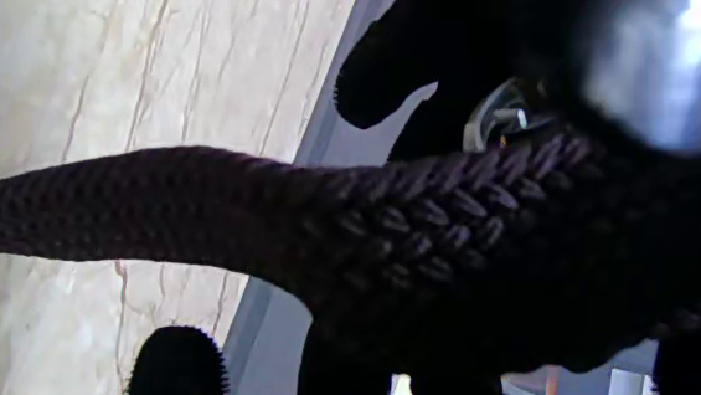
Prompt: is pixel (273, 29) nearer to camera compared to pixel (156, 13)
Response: No.

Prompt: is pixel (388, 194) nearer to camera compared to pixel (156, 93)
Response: Yes.

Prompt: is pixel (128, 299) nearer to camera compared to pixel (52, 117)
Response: No.

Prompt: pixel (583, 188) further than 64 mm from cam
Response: Yes.

